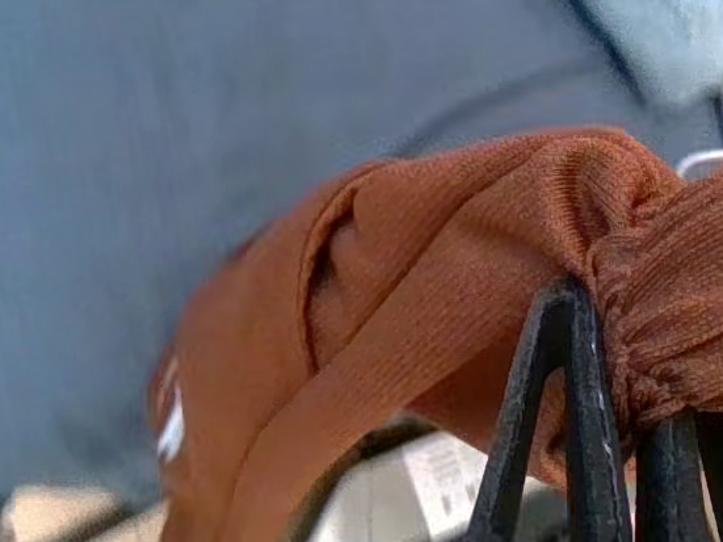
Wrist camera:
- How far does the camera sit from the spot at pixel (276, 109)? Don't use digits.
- fifty-three centimetres
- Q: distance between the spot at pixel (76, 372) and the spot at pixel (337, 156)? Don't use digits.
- nineteen centimetres
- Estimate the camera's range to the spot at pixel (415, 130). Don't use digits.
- fifty-six centimetres
